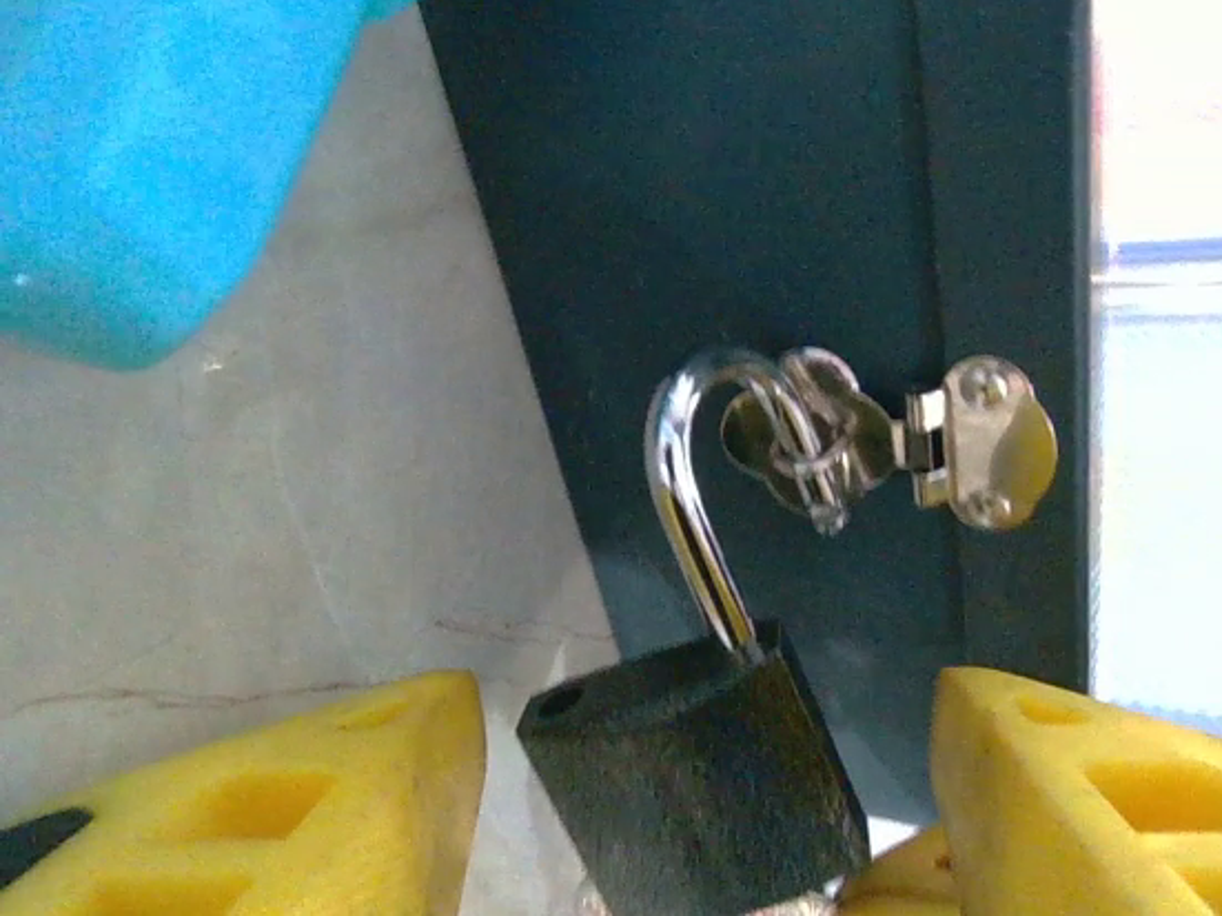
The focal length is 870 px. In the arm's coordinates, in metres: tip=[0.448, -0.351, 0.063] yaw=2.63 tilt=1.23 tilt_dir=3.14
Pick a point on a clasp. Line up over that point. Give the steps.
Clasp: at (976, 438)
Going straight down, the gripper lands at: (704, 716)
Offset right in the image ~ 0.019 m
Offset up in the image ~ 0.030 m
Image right, in the arm's axes = (cos(yaw), sin(yaw)) = (cos(2.63), sin(2.63)) = (-0.872, 0.490)
Image up, in the arm's axes = (-sin(yaw), cos(yaw)) = (-0.490, -0.872)
Move = offset right * image right + offset up * image up = 0.019 * (-0.872, 0.490) + 0.030 * (-0.490, -0.872) = (-0.031, -0.017) m
New position = tip + move = (0.448, -0.351) + (-0.031, -0.017) = (0.417, -0.368) m
Length of the move = sqrt((-0.031)**2 + (-0.017)**2) = 0.035 m
Lined up already (within 0.02 m)? 0.035 >= 0.02, so no
